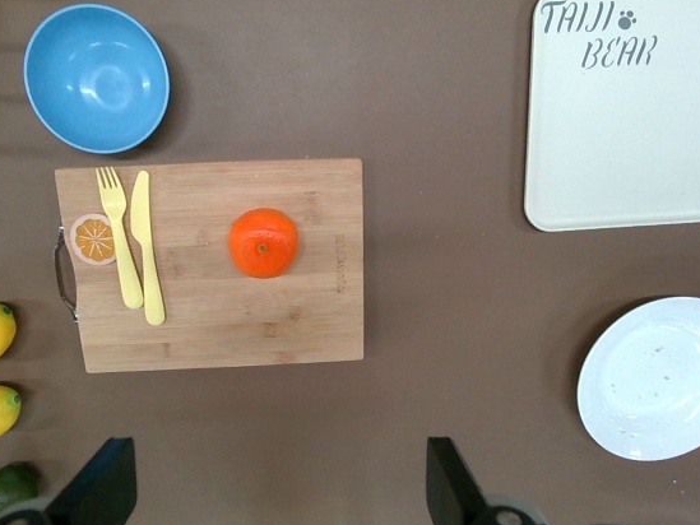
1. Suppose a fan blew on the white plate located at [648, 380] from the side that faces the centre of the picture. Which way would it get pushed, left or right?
Right
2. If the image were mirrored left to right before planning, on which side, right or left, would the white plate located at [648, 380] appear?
Left
